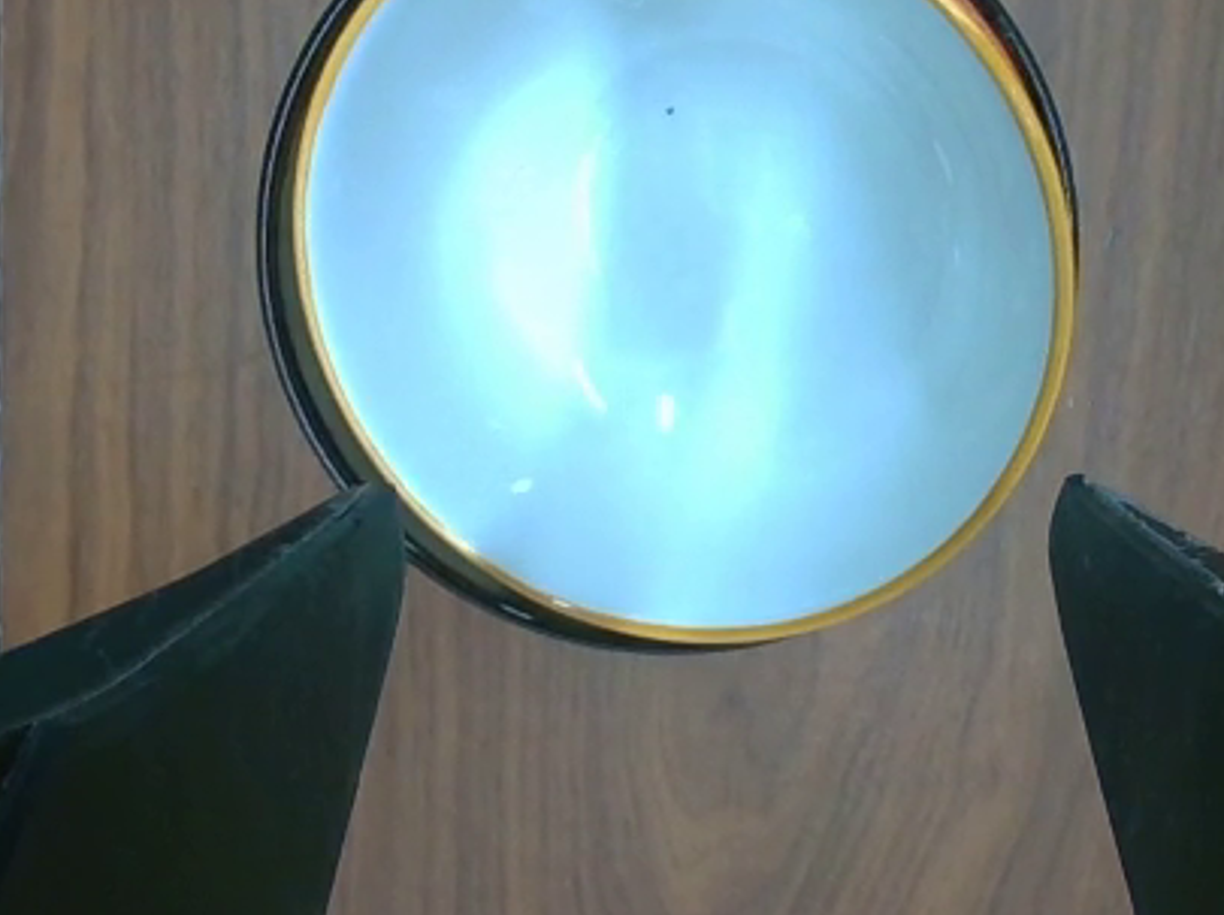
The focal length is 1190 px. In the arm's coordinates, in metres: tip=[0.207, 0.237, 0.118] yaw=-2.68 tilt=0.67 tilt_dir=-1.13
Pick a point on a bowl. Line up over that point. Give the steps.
Bowl: at (578, 330)
Where the gripper would land: (722, 437)
Gap right in the image: about -0.022 m
Gap up in the image: about 0.017 m
Image right, in the arm's axes = (cos(yaw), sin(yaw)) = (cos(-2.68), sin(-2.68)) = (-0.895, -0.445)
Image up, in the arm's axes = (-sin(yaw), cos(yaw)) = (0.445, -0.895)
Move = gap right * image right + gap up * image up = -0.022 * (-0.895, -0.445) + 0.017 * (0.445, -0.895) = (0.027, -0.005) m
Target = tip + move = (0.207, 0.237) + (0.027, -0.005) = (0.234, 0.232) m
Length of the move = sqrt(0.027^2 + (-0.005)^2) = 0.027 m
Already lined up (within 0.02 m)? 0.027 >= 0.02, so no
